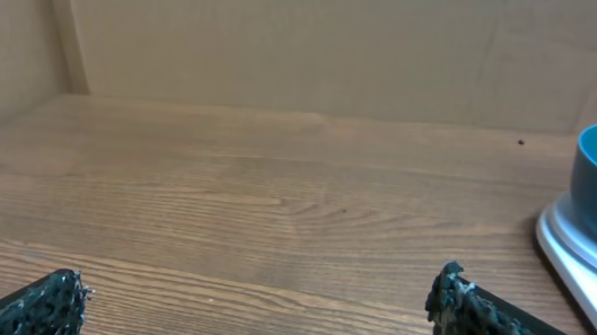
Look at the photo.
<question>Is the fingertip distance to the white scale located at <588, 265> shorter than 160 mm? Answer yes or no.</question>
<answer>No</answer>
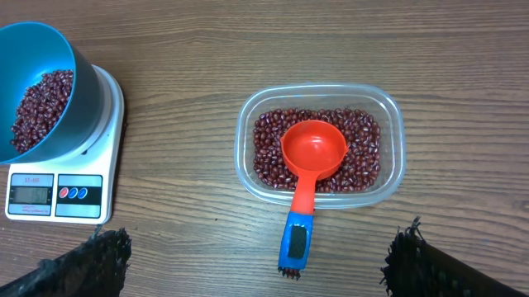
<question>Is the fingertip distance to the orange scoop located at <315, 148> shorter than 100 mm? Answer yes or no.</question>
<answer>No</answer>
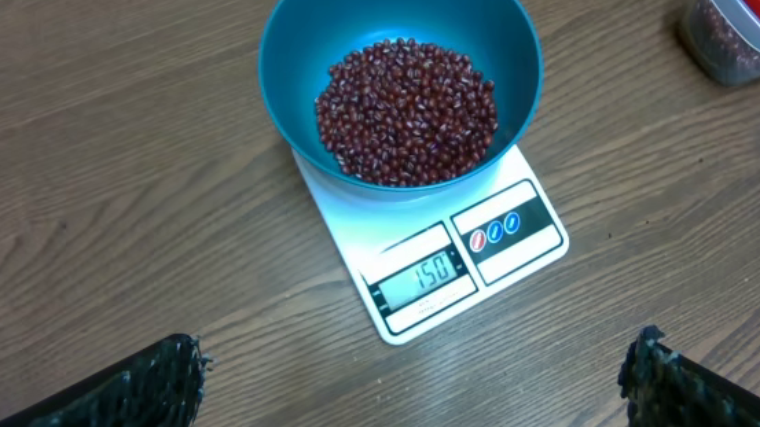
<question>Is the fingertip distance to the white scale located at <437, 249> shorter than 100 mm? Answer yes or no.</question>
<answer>No</answer>
